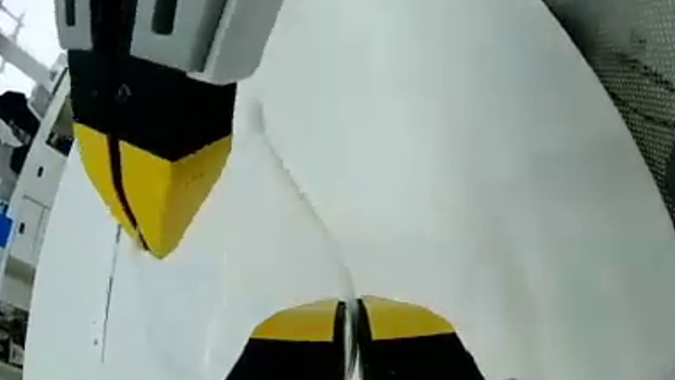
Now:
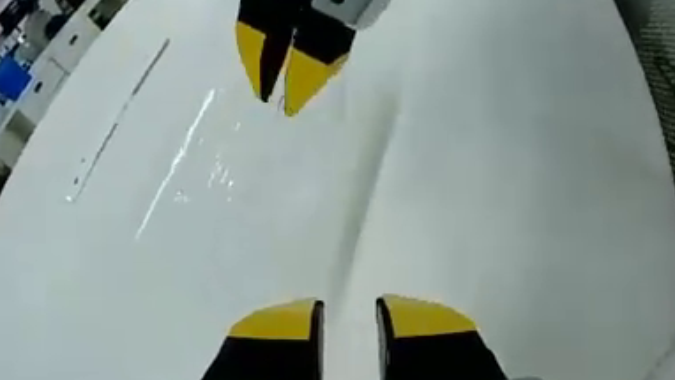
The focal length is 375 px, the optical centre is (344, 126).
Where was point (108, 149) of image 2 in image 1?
[114, 304]
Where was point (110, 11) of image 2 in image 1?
[67, 132]
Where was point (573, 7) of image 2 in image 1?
[523, 54]
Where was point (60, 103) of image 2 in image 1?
[50, 251]
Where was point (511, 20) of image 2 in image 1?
[464, 90]
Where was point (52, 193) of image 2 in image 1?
[76, 353]
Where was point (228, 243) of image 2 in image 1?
out of view
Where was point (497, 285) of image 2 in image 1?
[522, 376]
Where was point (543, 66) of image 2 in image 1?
[510, 138]
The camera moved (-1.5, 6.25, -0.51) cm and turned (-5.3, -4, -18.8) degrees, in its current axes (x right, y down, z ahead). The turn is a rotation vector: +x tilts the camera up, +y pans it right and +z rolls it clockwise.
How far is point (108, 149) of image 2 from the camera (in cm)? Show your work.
Match in image 1: (114, 304)
Lens distortion: too large to triangulate
Depth by eye ≈ 43.3 cm
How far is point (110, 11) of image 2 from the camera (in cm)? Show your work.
Match in image 1: (67, 132)
Lens distortion: too large to triangulate
Depth by eye ≈ 269.3 cm
